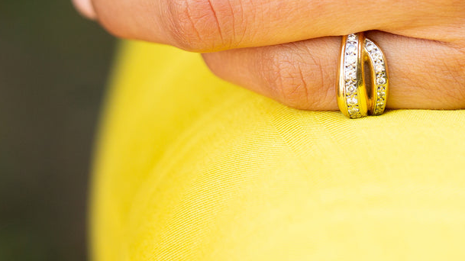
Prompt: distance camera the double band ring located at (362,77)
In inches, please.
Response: 9.3

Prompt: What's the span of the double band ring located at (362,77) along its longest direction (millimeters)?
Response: 18

